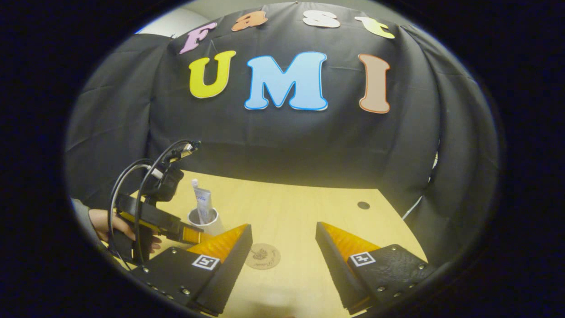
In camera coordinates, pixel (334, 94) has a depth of 48cm.
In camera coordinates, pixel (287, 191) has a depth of 57cm.
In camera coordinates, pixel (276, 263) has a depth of 24cm.
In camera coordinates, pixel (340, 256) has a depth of 8cm.
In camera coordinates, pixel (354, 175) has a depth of 58cm.
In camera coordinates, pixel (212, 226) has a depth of 28cm.
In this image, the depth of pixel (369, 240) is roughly 30cm.
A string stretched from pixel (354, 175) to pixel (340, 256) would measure 57cm.
